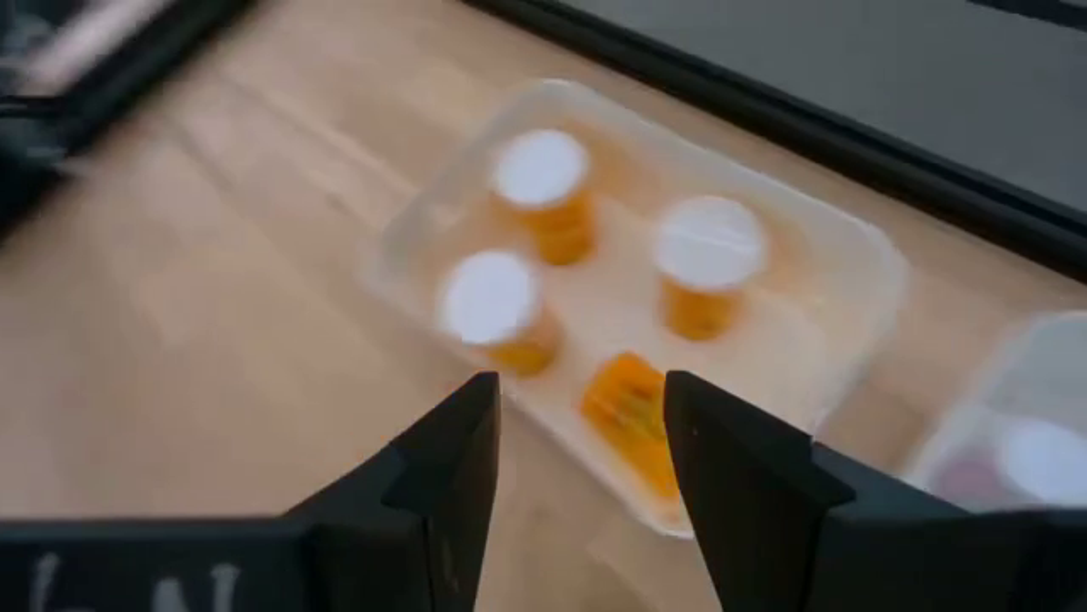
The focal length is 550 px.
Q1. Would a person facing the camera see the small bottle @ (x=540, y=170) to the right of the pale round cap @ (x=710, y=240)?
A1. yes

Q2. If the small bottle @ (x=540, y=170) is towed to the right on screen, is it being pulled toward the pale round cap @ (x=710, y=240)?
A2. yes

